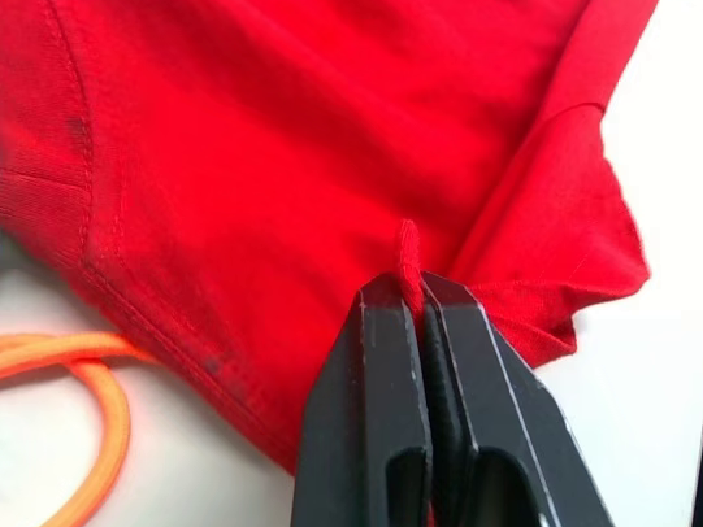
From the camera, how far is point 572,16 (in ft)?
0.67

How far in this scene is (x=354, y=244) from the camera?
12.7cm

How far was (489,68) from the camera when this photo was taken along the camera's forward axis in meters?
0.17

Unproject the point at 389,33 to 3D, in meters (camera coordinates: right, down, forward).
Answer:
(0.012, -0.075, 0.165)

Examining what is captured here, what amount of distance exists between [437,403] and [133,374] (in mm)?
73

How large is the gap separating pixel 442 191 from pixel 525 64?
0.08 metres

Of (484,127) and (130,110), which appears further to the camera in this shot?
(484,127)

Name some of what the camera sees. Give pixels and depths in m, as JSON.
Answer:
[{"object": "neon orange drawstring", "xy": [112, 412], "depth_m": 0.105}, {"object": "pale table", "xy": [11, 480], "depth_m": 0.099}, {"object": "t-shirt", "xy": [321, 104], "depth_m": 0.135}]

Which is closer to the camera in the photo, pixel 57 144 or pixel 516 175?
pixel 57 144

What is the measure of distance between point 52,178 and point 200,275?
35 mm

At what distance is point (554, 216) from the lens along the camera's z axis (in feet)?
0.42

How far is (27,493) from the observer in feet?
0.33

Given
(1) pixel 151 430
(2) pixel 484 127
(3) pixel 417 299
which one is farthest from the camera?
(2) pixel 484 127

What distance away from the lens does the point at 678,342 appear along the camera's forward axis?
17.6cm

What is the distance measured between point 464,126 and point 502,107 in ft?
0.06

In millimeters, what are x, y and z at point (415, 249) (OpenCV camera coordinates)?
(12, -3, 93)

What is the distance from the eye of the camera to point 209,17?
0.13 metres

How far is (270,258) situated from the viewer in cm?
11.7
